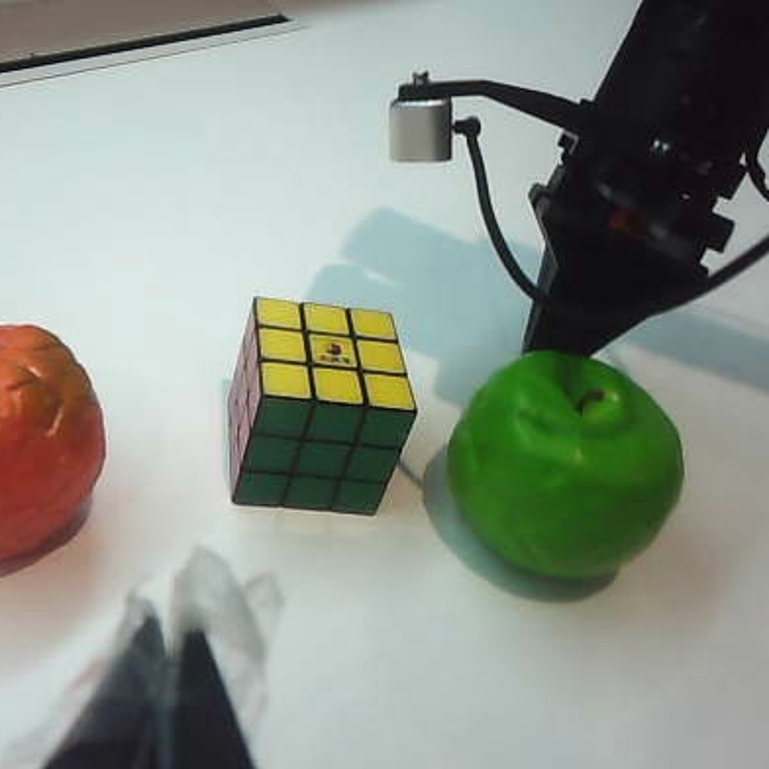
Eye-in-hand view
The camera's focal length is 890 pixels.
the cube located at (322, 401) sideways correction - Right by 3.1 cm.
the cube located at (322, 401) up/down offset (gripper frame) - Down by 10.1 cm.
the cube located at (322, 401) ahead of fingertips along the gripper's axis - 18.9 cm.
